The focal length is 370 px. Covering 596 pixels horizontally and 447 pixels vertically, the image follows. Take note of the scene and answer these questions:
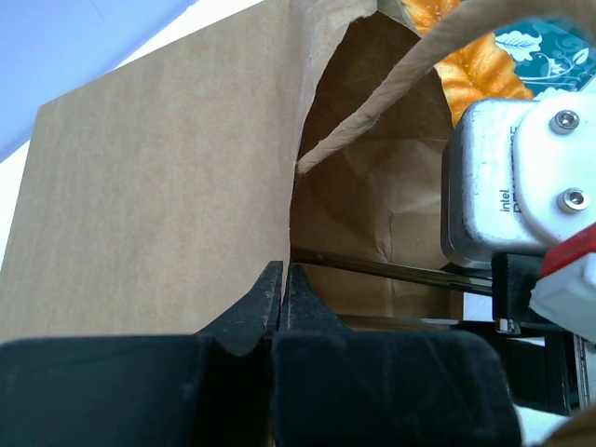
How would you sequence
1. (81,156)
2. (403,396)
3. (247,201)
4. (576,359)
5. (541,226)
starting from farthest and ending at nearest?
(81,156) → (247,201) → (576,359) → (541,226) → (403,396)

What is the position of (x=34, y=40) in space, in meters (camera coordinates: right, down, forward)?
(-0.307, -0.217, 0.417)

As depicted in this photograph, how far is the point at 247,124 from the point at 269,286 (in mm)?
85

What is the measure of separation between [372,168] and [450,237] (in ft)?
0.567

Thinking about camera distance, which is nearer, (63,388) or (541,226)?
(63,388)

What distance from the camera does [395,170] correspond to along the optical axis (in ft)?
0.837

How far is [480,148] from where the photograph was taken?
0.276 ft

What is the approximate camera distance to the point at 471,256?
3.33 inches

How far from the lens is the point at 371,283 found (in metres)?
0.273

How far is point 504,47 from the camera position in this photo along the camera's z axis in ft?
1.353

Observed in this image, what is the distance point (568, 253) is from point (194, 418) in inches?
2.88

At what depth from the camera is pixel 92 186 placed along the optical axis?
21.6cm

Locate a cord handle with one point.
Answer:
[391, 88]

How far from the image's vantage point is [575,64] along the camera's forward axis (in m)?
0.393

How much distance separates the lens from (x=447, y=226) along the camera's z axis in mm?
95

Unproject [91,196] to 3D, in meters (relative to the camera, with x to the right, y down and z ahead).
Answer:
(-0.124, -0.019, 0.214)

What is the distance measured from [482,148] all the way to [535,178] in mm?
13

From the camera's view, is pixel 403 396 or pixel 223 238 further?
pixel 223 238
